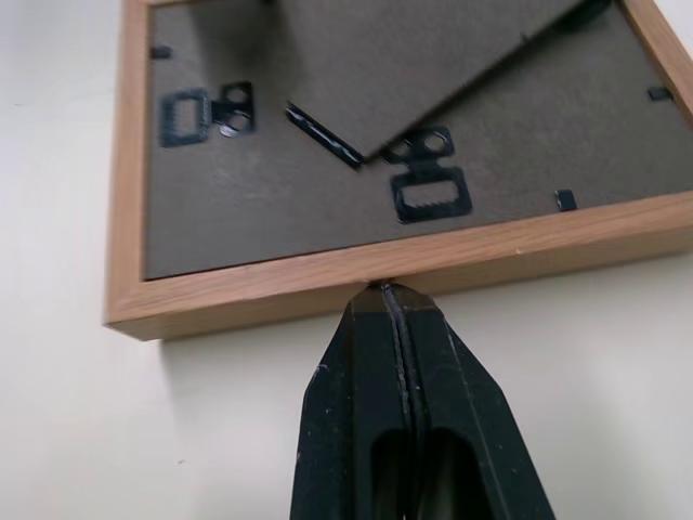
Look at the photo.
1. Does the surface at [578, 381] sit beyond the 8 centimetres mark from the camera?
Yes
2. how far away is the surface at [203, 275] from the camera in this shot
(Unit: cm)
About 10.4 centimetres
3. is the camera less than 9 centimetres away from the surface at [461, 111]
No
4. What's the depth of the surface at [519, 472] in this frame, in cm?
About 5.4 centimetres
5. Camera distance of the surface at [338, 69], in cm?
About 13.0 centimetres
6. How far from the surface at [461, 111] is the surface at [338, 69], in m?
About 0.040 metres
